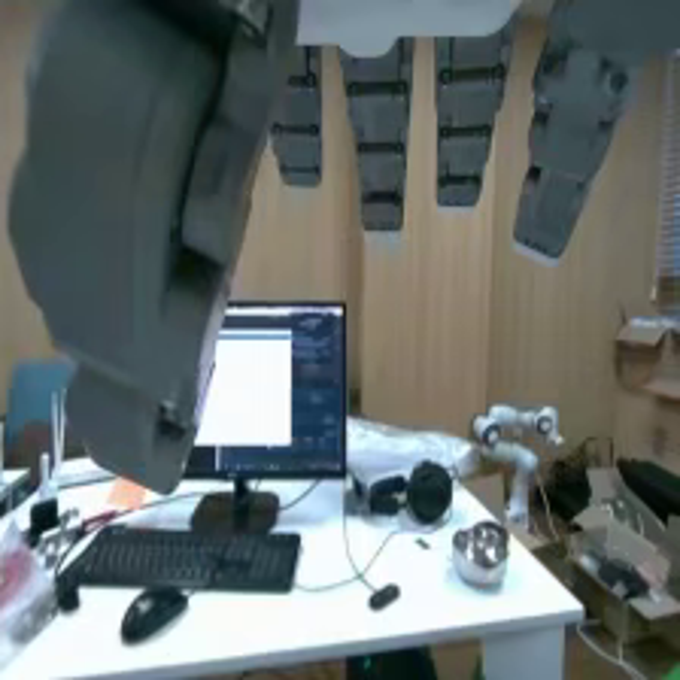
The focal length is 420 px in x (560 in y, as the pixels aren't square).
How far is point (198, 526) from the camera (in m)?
0.948
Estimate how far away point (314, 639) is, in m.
0.673
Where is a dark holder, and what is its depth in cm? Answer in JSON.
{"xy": [44, 517], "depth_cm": 93.7}
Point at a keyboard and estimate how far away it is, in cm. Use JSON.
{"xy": [186, 560], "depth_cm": 83.0}
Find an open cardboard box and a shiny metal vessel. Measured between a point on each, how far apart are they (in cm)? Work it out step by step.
Open cardboard box: pixel (639, 620), depth ≈ 177.6 cm
Shiny metal vessel: pixel (481, 557), depth ≈ 81.2 cm
Offset across the image ≈ 116.1 cm
Depth offset = 177.6 - 81.2 = 96.4 cm
Straight-line distance = √(offset across the image² + depth offset²) = √(116.1² + 96.4²) = 150.9 cm
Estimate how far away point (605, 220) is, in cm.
324.7
